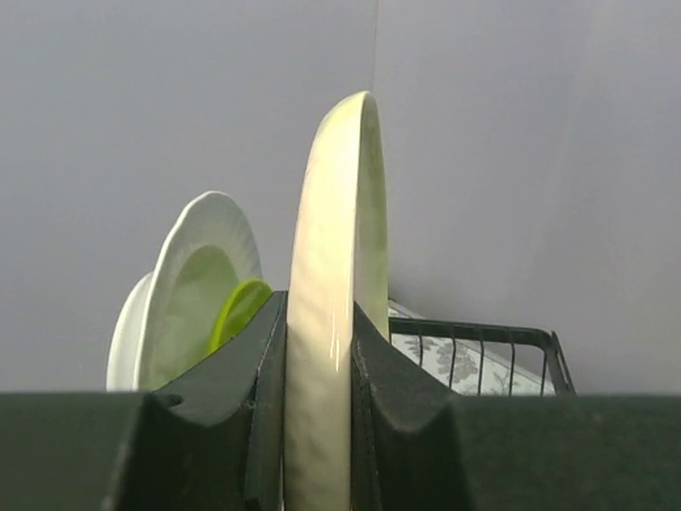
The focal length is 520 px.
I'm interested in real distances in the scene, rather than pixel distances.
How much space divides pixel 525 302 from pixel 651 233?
17.8 cm

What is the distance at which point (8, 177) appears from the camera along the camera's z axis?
0.337 metres

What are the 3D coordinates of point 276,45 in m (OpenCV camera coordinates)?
(-0.062, -0.206, 0.496)

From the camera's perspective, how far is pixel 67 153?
36.5cm

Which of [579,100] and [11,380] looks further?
[579,100]

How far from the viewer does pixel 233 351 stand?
99 mm

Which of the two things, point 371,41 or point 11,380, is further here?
point 371,41

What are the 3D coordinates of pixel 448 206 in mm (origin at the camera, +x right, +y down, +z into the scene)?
(140, -64, 673)

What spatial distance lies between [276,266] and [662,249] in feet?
1.378

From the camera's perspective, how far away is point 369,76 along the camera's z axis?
25.18 inches

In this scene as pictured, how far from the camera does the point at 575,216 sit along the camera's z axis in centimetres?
57.2

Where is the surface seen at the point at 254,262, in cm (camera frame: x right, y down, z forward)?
(-6.2, 0.5, 37.1)

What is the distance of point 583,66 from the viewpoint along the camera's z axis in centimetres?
49.4

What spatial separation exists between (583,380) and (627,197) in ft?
0.855

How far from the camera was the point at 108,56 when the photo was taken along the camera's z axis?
1.196 feet

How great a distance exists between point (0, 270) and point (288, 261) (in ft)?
1.128

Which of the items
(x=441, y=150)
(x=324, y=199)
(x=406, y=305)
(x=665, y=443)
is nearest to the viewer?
(x=665, y=443)

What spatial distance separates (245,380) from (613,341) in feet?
2.078

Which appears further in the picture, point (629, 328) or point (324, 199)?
point (629, 328)

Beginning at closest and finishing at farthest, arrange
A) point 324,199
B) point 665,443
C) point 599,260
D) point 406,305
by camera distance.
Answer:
1. point 665,443
2. point 324,199
3. point 599,260
4. point 406,305

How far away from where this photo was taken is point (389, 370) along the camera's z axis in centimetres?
9.0

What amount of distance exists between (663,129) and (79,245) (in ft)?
1.718

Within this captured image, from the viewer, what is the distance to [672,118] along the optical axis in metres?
0.470
